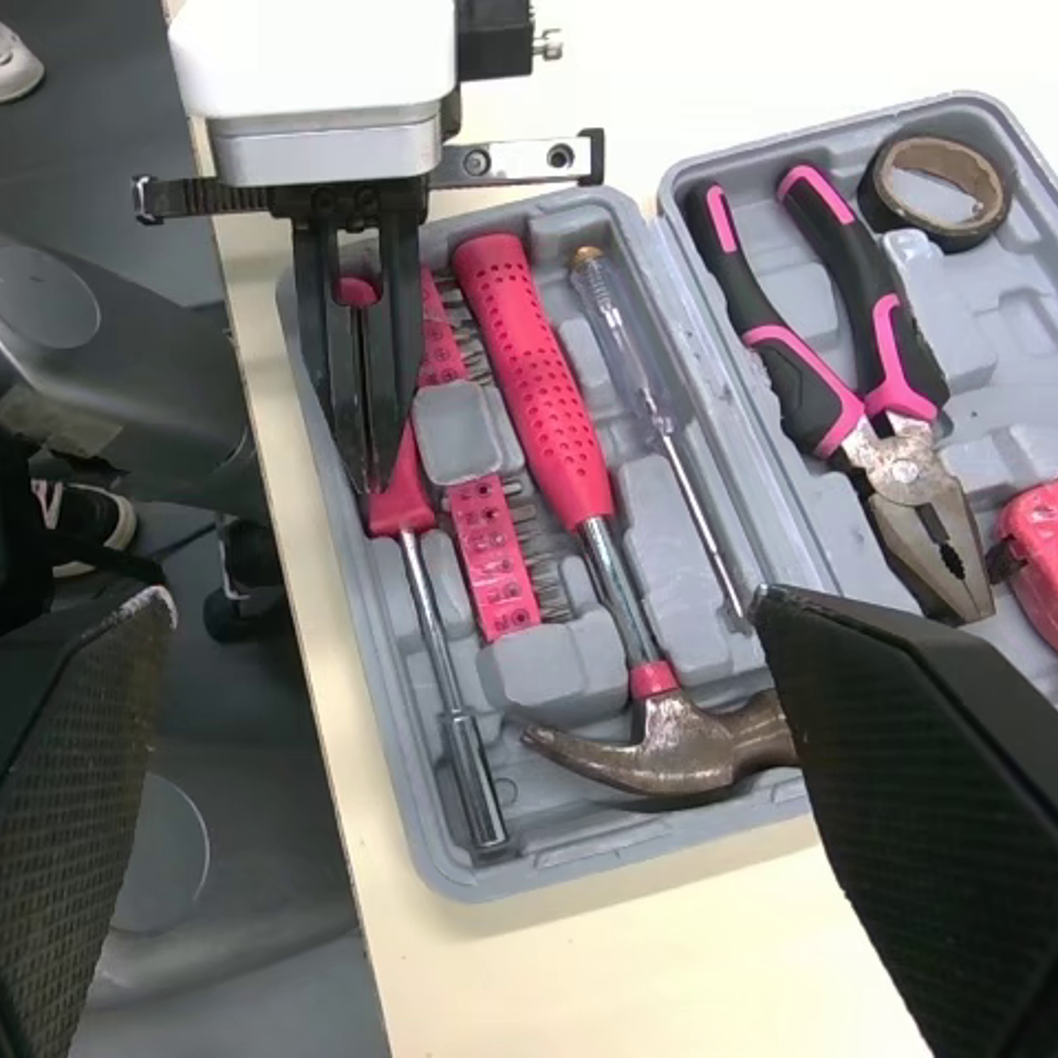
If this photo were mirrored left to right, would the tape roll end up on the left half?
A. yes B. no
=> A
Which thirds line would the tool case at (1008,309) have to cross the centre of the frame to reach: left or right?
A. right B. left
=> B
